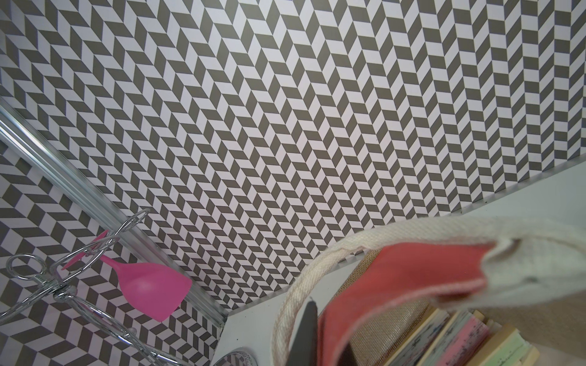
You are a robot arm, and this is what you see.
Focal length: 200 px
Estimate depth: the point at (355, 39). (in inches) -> 12.8 inches.
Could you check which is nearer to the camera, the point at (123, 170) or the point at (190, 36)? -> The point at (190, 36).
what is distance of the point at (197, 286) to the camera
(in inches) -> 20.7 inches.
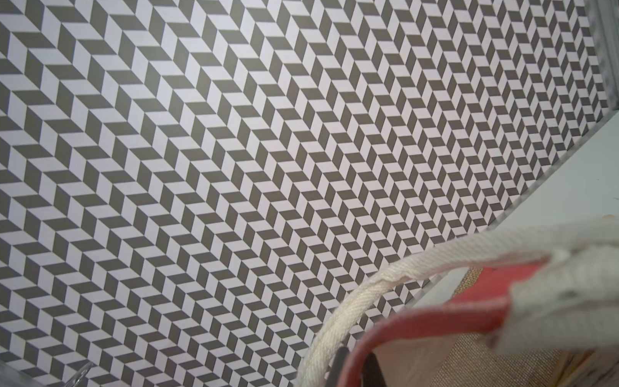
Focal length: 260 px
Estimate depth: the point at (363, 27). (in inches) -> 16.1 inches.
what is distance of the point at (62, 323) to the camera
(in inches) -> 16.2 inches.
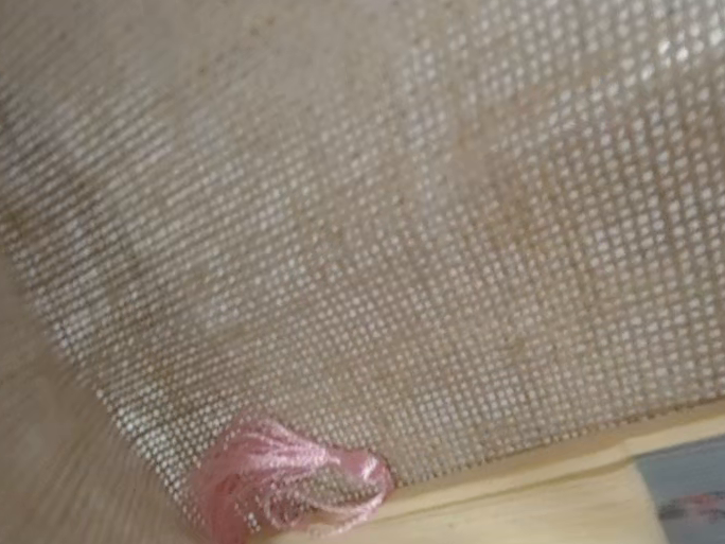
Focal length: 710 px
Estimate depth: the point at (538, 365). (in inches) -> 4.8 inches.
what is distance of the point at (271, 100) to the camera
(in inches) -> 4.5 inches.
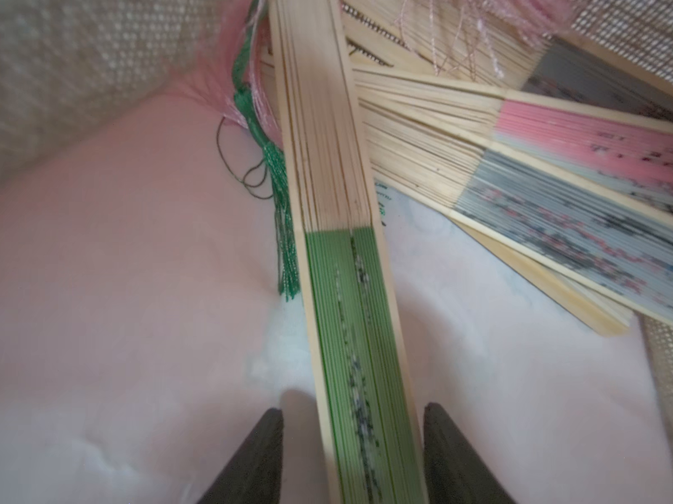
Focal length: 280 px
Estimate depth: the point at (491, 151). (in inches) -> 5.3 inches.
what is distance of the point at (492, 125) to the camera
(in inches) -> 5.2 inches.
